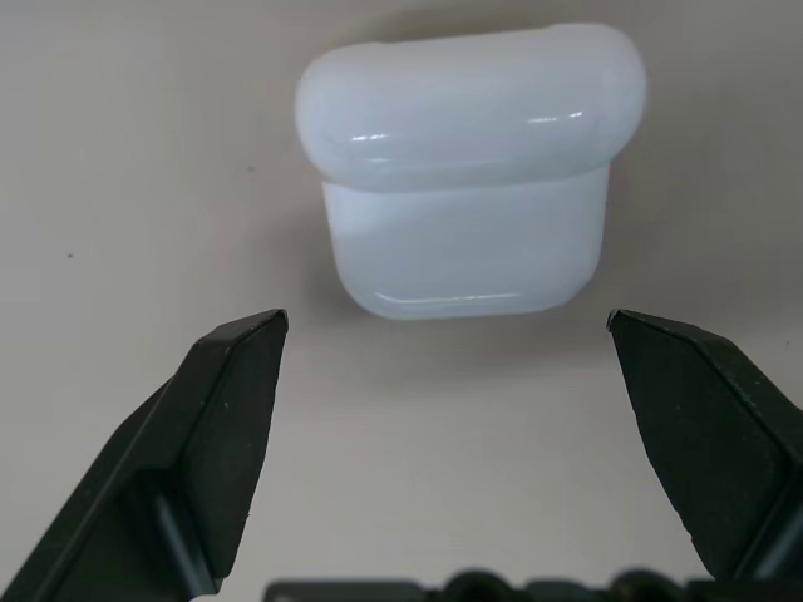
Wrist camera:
the seated white earbud camera depth ... 7.7 cm
width across the seated white earbud ... 4.6 cm
